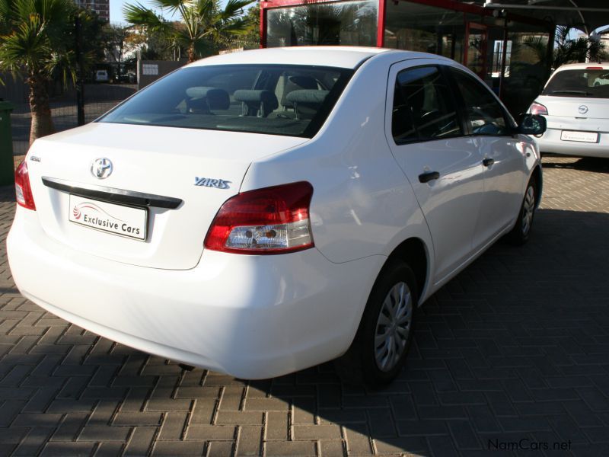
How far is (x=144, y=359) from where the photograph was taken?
3559 millimetres

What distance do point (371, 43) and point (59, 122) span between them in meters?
6.91

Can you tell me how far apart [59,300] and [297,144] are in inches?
51.9

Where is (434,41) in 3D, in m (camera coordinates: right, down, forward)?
(2.30, -3.31, 11.10)

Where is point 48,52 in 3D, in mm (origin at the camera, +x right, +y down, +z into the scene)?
(-4056, -2778, 9930)

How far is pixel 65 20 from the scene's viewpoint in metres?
9.74

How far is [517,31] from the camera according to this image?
1396 cm

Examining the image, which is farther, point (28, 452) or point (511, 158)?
point (511, 158)

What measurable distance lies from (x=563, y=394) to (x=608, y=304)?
1.62m

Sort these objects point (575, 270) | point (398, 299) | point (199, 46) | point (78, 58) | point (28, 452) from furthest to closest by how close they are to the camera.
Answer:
point (199, 46)
point (78, 58)
point (575, 270)
point (398, 299)
point (28, 452)

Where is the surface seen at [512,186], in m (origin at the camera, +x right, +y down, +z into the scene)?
(1.68, -0.33, 5.05)

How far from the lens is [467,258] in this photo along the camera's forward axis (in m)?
4.25

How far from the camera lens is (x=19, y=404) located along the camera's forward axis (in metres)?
3.07

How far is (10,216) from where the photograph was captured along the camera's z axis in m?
6.39

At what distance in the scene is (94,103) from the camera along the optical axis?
650 inches

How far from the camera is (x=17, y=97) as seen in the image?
23.0 metres

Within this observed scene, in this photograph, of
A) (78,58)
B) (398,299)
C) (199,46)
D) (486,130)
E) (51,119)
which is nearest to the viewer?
(398,299)

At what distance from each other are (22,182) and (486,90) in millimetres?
3355

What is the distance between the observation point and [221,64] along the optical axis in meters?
3.85

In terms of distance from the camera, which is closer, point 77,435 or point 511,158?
point 77,435

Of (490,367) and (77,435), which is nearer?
(77,435)

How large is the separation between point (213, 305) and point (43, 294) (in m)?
1.03

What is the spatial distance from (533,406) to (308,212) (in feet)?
5.35
